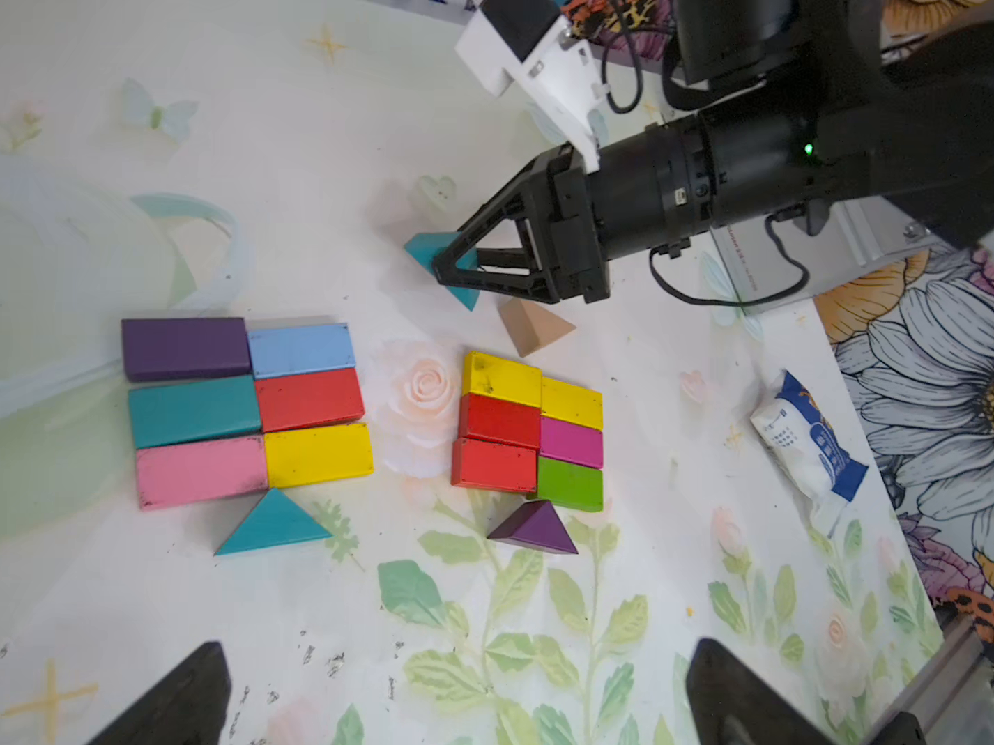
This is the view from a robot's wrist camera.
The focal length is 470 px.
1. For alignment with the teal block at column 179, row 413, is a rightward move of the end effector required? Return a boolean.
False
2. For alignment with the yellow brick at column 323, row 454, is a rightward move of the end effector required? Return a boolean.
False
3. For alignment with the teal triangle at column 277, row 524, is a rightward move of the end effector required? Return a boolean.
False
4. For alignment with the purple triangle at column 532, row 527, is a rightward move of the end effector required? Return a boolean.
True
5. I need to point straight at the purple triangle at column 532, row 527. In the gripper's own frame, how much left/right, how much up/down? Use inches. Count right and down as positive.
[1.7, 4.7]
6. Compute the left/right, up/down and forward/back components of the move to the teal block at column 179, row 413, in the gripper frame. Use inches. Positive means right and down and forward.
[-5.9, 1.1, 6.1]
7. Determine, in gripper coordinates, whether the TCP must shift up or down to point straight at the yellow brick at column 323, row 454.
down
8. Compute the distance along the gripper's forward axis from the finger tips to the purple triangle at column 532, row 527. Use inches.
7.0
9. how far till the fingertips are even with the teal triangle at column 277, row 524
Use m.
0.128
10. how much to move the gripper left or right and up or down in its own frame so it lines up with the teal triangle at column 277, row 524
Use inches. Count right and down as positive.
[-3.8, 2.9]
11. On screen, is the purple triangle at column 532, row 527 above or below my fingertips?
Above
